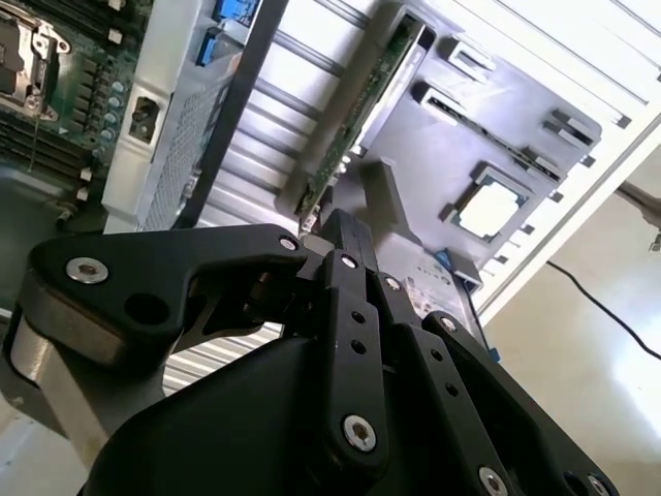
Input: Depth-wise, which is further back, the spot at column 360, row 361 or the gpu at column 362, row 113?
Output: It would be the gpu at column 362, row 113.
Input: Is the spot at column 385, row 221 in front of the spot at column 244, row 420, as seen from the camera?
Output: No
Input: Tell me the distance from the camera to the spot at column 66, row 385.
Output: Its depth is about 6.4 cm.
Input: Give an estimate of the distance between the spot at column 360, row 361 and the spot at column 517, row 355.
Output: Estimated: 183.0 cm.
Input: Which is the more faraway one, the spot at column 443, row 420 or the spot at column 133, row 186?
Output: The spot at column 133, row 186 is the more distant one.
